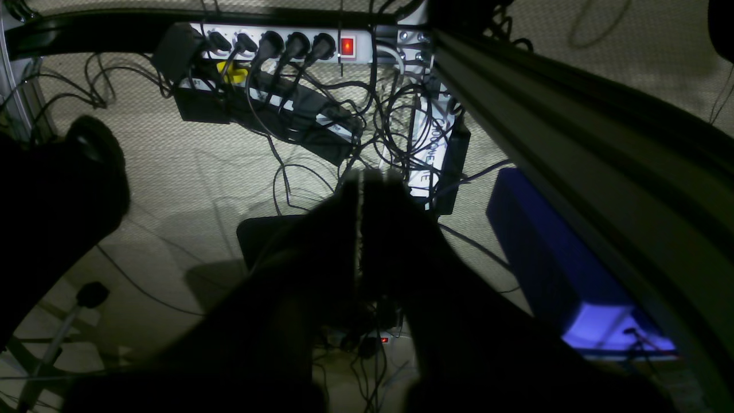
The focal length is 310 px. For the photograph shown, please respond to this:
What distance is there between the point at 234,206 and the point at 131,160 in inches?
9.07

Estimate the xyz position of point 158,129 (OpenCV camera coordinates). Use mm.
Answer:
(-437, -163, 631)

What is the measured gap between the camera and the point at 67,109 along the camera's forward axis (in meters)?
0.612

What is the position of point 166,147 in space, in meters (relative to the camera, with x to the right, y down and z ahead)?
(-0.436, -0.132, 0.653)

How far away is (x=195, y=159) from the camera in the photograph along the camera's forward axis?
669 millimetres

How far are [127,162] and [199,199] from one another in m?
0.164

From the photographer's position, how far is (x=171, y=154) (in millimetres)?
662

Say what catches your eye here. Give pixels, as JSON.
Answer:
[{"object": "power strip", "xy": [363, 47]}]

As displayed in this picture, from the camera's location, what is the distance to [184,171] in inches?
26.99

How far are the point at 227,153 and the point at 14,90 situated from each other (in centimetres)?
39.4

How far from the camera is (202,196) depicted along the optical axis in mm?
724

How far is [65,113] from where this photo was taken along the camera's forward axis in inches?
24.32

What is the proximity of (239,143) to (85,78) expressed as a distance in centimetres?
29.3

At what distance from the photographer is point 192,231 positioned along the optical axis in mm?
789

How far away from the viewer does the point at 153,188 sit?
715 millimetres
